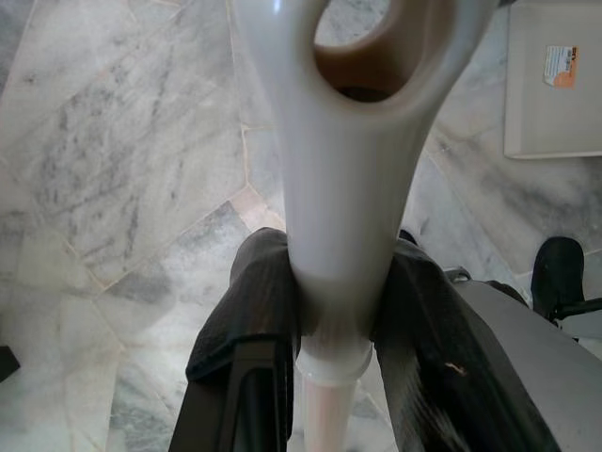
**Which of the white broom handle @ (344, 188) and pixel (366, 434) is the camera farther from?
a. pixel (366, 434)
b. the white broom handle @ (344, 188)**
a

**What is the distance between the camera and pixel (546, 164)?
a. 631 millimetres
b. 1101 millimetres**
a

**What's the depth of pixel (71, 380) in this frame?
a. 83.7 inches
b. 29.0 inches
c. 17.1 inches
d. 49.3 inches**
b

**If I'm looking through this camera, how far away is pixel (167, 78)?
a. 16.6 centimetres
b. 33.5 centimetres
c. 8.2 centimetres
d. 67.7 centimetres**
d

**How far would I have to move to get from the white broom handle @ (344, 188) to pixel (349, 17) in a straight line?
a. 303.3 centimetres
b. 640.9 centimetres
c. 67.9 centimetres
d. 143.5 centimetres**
c

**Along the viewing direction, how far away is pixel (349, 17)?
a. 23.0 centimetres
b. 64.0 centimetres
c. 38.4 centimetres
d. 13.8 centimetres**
b

